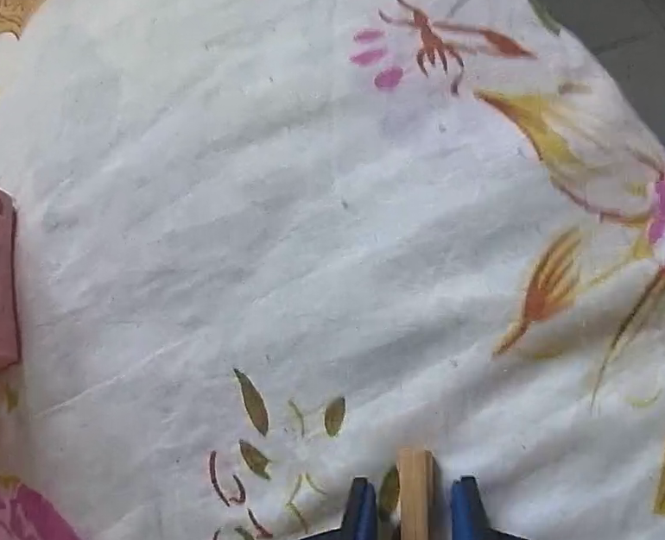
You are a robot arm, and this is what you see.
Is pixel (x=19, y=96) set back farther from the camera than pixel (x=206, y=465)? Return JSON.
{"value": true}
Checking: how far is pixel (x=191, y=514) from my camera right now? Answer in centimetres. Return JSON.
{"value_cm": 13.1}
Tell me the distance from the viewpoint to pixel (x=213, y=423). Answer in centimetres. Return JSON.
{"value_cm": 13.8}
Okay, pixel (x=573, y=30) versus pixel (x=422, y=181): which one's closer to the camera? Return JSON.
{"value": "pixel (x=422, y=181)"}
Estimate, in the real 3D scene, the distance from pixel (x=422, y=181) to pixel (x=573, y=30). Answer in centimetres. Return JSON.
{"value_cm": 51.2}
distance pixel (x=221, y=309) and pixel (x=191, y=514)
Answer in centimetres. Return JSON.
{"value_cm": 5.7}
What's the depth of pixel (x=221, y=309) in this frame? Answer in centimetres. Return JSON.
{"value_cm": 14.8}
